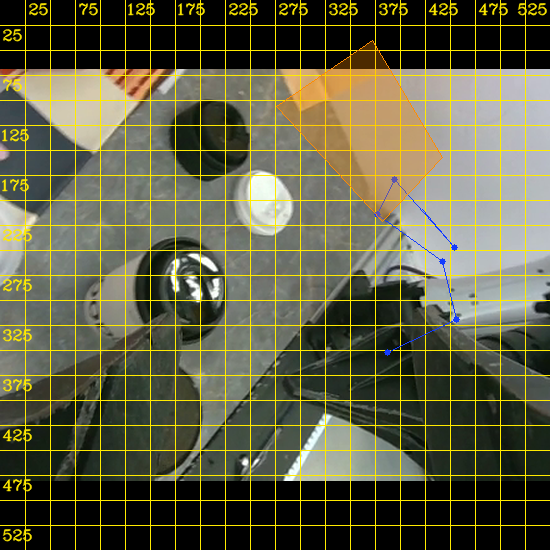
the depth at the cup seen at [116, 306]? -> about 41.1cm
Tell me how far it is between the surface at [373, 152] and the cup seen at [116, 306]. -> about 65.5cm
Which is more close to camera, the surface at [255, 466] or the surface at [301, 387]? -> the surface at [301, 387]
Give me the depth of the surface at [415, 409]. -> about 27.4cm
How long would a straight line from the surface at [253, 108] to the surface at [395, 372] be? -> about 52.0cm
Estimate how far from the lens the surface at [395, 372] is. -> about 29.1cm
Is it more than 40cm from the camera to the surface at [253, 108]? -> yes
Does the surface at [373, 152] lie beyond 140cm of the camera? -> no
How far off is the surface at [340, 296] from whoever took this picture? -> about 76.2cm
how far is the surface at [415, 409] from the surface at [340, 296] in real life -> about 49.0cm
